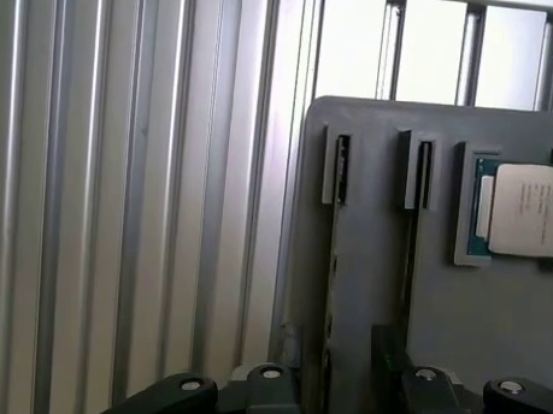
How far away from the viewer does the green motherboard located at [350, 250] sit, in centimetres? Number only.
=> Not in the image.
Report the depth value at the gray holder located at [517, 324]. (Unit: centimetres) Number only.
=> 22.9
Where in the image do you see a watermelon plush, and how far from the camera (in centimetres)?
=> Not in frame.
